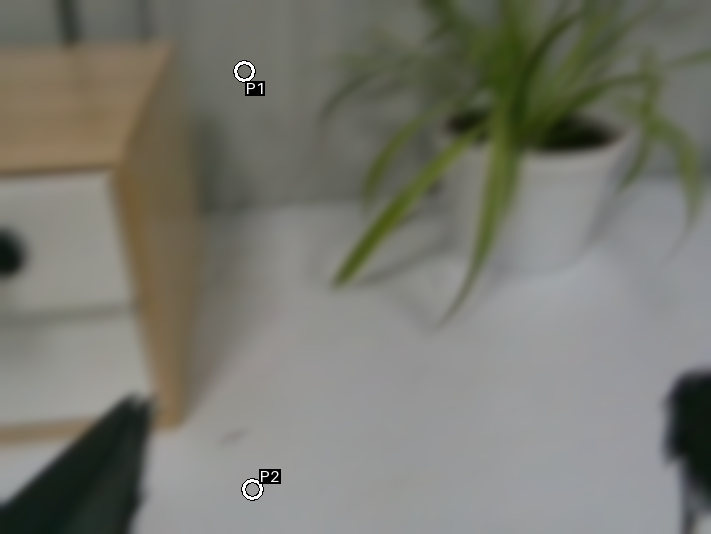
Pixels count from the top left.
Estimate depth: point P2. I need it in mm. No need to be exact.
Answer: 407
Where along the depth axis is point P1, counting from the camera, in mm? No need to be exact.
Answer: 620
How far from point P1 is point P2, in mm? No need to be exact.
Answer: 397
